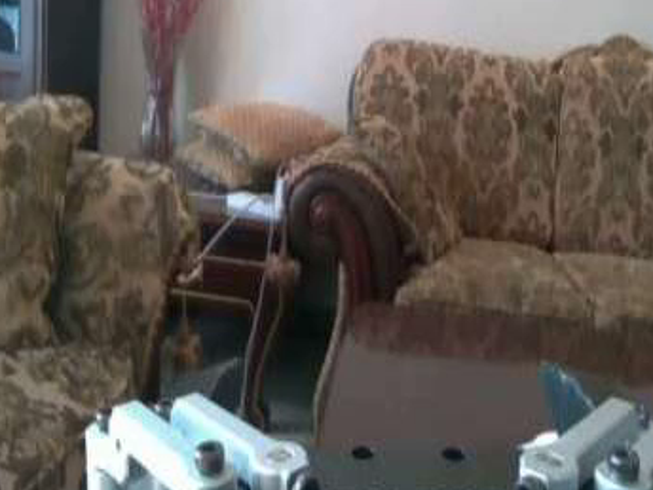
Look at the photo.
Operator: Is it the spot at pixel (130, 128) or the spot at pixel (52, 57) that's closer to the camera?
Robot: The spot at pixel (52, 57).
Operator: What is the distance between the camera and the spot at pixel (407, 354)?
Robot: 1.09 m.
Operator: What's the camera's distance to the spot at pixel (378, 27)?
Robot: 2.54 m.
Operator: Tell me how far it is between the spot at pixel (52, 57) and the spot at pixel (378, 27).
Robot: 1.28 m.
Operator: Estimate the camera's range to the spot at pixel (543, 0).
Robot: 2.44 m.
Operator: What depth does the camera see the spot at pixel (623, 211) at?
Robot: 2.15 m.
